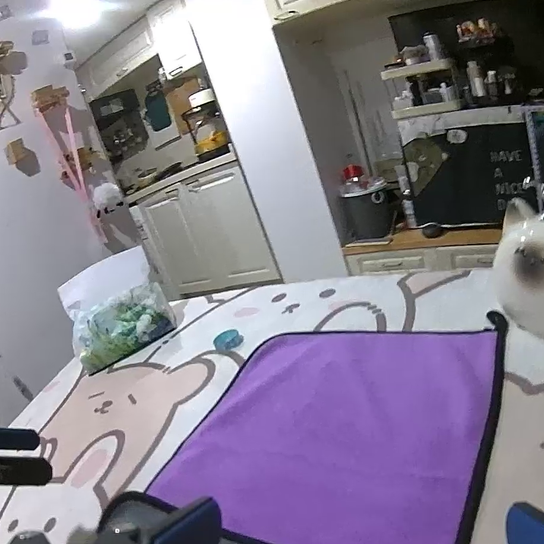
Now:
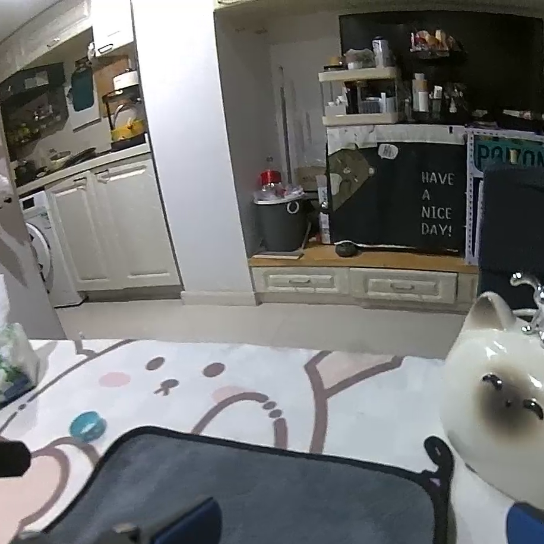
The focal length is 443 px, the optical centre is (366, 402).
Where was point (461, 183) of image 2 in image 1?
[527, 158]
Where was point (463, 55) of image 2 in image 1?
[507, 39]
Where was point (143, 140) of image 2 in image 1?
[227, 150]
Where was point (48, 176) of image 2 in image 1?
[139, 191]
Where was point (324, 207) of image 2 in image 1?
[406, 194]
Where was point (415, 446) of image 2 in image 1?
[480, 318]
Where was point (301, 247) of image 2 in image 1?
[390, 233]
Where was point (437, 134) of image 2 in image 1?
[498, 115]
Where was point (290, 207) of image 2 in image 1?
[374, 197]
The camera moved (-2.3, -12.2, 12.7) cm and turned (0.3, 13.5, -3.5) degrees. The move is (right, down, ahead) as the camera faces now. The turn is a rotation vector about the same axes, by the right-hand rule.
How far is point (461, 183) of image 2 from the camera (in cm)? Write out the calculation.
In image 1: (527, 158)
Lens distortion: too large to triangulate
Depth ≈ 167.1 cm
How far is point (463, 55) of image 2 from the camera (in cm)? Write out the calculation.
In image 1: (507, 39)
Lens distortion: too large to triangulate
Depth ≈ 138.6 cm
